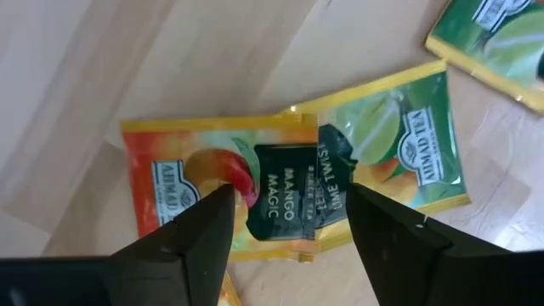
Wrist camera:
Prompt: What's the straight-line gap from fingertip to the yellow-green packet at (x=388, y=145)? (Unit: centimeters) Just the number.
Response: 4.4

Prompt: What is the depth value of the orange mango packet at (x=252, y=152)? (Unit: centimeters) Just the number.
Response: 10.9

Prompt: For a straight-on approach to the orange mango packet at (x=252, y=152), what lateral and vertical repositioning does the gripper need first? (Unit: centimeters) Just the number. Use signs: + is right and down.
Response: -1.8, -1.7

